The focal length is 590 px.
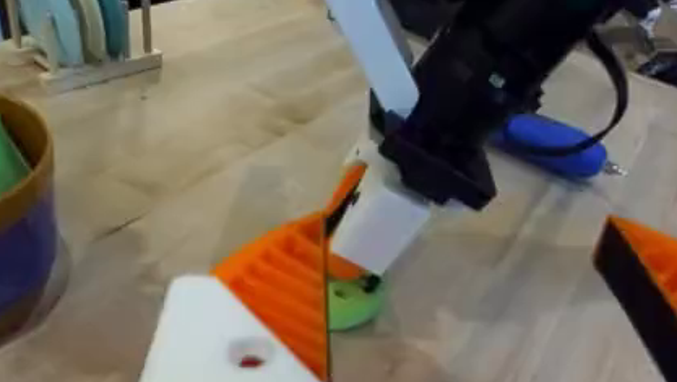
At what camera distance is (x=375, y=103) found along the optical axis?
31.1 centimetres

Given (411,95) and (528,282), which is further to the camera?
(528,282)

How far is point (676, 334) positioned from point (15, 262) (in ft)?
0.95

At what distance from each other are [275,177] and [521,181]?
0.779 feet

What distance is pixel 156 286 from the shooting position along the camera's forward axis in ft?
1.23

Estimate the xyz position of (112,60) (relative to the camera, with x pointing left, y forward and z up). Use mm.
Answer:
(223, 584, 128)

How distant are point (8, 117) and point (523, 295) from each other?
14.16 inches

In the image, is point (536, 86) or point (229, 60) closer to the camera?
point (536, 86)

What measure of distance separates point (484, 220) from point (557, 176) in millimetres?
129

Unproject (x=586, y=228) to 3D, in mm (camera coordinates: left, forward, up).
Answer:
(-217, 519, -33)

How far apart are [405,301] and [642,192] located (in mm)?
323

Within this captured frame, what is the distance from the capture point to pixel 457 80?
0.29m

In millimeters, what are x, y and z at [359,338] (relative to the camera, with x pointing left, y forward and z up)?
(-13, 369, -93)

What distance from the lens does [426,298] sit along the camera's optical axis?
1.343ft

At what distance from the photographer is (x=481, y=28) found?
0.28 m

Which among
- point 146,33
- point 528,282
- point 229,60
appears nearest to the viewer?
point 528,282

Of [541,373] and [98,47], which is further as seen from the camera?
[98,47]

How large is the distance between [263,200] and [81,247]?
139 mm

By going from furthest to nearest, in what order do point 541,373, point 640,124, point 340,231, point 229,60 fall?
point 640,124 > point 229,60 > point 541,373 > point 340,231

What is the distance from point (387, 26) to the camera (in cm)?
27.4

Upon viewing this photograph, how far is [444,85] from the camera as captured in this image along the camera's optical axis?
29.0 cm

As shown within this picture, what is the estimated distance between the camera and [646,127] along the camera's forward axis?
726mm

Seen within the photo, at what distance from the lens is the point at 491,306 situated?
415 mm
